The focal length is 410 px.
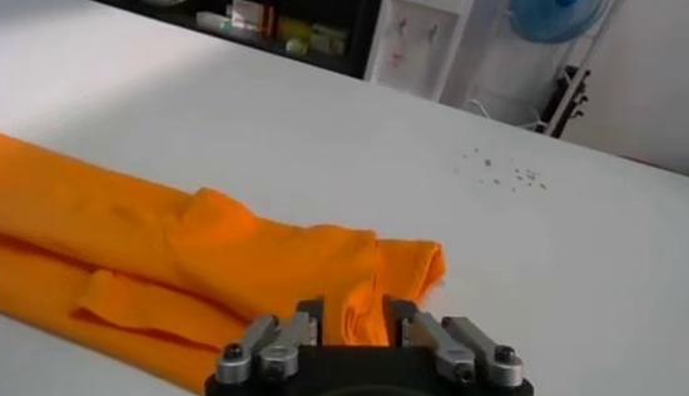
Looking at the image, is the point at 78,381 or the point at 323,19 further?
the point at 323,19

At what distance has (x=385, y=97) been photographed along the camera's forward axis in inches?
24.57

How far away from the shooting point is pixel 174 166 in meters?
0.384

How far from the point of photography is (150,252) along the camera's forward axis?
0.905 ft

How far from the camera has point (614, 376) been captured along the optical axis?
29.3 cm

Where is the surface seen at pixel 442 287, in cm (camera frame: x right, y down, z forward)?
(7.9, 7.2, 32.9)

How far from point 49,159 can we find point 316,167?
23.6 centimetres

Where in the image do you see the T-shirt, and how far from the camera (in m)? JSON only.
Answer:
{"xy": [182, 248], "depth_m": 0.283}

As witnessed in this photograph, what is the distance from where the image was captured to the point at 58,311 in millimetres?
244

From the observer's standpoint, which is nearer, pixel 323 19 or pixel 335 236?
pixel 335 236

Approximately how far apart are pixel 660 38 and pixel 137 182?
2.017m

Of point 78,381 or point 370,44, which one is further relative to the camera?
point 370,44

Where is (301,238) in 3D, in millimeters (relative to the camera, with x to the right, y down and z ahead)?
(-33, 31, 311)

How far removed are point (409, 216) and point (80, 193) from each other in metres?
0.279

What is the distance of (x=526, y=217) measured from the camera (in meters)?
0.437

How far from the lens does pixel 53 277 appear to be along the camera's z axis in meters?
0.263

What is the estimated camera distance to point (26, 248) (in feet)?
0.900

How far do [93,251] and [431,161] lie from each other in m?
0.362
